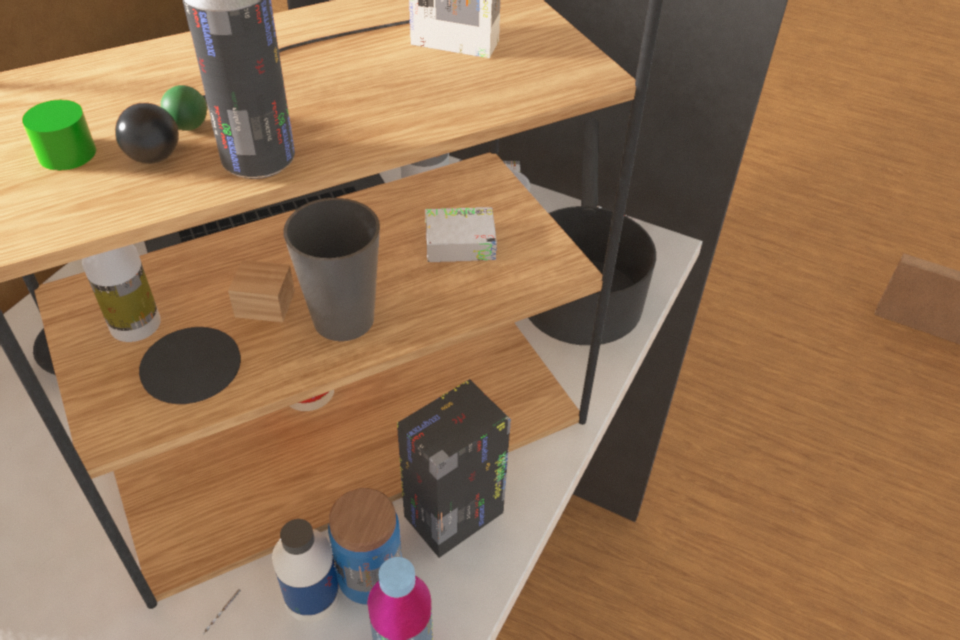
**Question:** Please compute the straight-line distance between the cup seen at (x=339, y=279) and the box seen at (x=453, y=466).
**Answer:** Around 21.0cm.

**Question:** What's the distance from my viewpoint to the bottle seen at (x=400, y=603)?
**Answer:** Roughly 74.2cm from the viewpoint.

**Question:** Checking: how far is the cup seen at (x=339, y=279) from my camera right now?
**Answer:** The depth is 75.3cm.

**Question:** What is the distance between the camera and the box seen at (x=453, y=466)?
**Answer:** Approximately 82.7cm.

